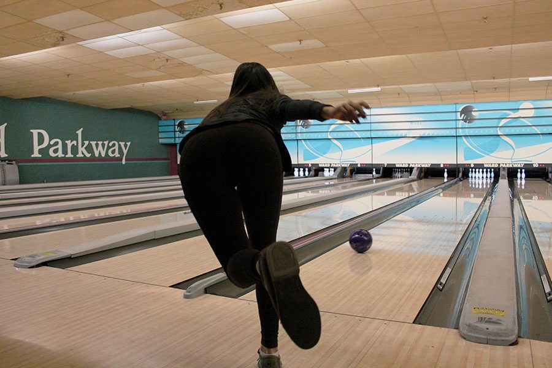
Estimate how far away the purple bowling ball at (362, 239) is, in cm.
321.7
